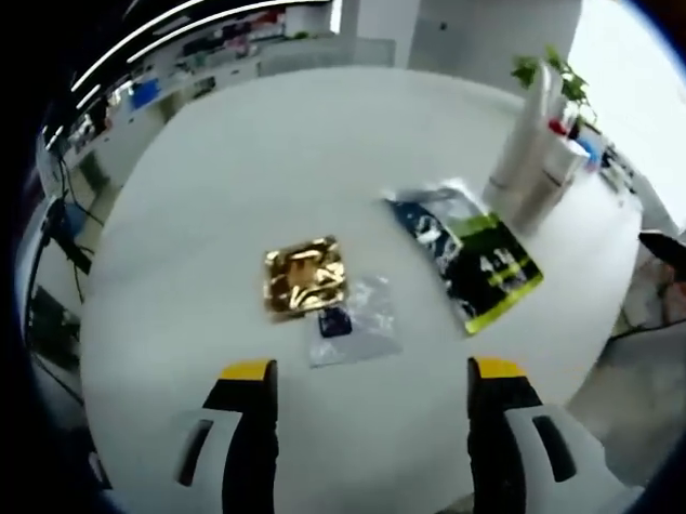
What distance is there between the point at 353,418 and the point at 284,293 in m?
0.103

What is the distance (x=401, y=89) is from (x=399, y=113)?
0.777 ft

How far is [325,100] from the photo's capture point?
427 millimetres

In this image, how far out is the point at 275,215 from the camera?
21.9 cm

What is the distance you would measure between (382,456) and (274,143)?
1.254 ft

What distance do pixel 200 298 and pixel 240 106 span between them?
515 millimetres

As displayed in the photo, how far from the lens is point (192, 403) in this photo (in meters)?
0.119

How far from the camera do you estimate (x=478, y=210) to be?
221mm

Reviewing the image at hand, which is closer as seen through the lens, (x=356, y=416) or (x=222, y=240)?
(x=356, y=416)

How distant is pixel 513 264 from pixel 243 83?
100.4 centimetres

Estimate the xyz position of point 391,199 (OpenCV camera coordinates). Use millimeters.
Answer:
(48, -59, 226)

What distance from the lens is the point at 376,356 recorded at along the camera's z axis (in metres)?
0.144

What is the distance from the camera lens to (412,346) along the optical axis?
14.7 centimetres

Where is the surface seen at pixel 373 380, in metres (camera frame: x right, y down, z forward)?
(0.019, 0.081, 0.135)

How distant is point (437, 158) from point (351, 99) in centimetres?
28.8

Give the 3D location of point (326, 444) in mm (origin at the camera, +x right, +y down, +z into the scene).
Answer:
(-14, 119, 111)

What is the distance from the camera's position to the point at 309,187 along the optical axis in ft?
0.793

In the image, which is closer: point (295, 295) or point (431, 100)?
point (295, 295)

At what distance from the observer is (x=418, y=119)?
36.7 cm

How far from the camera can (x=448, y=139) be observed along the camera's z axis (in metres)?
0.325

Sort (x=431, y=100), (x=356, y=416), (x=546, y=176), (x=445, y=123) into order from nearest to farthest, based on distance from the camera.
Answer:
(x=356, y=416) → (x=546, y=176) → (x=445, y=123) → (x=431, y=100)

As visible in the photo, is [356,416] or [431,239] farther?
[431,239]

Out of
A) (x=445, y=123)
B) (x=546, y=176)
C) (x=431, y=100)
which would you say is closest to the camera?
(x=546, y=176)
